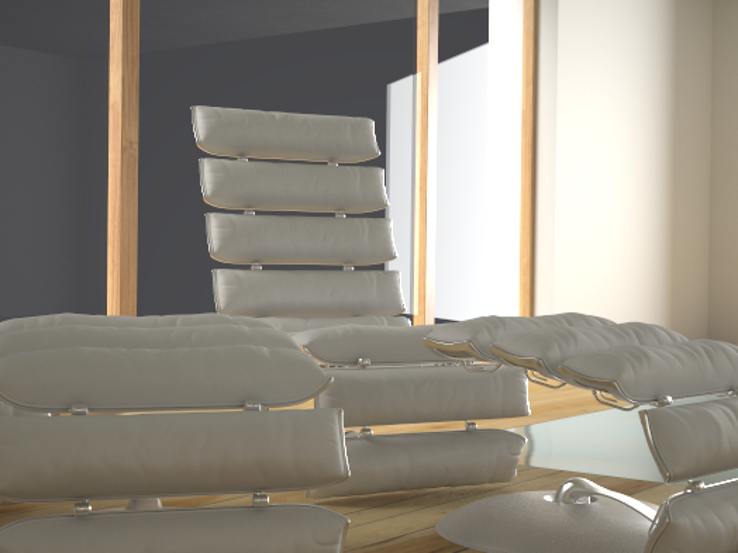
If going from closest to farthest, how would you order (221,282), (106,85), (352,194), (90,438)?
1. (90,438)
2. (221,282)
3. (352,194)
4. (106,85)

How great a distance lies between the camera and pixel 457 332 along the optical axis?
2402mm

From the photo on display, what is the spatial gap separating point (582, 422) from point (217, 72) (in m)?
1.90

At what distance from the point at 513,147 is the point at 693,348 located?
422 cm

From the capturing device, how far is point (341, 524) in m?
2.02

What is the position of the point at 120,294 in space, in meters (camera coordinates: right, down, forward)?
(-0.87, 0.06, 4.38)

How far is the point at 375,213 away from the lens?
5587 millimetres

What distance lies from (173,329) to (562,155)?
467 cm

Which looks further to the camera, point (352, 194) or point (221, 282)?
point (352, 194)

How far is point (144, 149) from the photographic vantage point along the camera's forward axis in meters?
4.48

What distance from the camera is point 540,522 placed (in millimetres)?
2385

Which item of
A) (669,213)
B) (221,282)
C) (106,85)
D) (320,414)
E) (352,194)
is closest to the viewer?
(320,414)

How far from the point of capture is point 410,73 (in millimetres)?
5784

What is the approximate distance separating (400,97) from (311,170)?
2.31 metres

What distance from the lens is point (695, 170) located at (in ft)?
26.5

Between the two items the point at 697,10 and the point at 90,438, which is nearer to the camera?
the point at 90,438

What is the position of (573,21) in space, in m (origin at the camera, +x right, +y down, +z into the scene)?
(1.11, -1.37, 6.73)

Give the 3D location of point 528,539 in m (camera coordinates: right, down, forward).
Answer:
(0.30, 0.49, 2.33)

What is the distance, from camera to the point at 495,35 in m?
6.37

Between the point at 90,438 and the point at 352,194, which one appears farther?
the point at 352,194

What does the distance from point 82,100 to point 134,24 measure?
1.18ft

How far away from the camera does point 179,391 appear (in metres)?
2.05

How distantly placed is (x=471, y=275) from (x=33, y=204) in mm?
2678
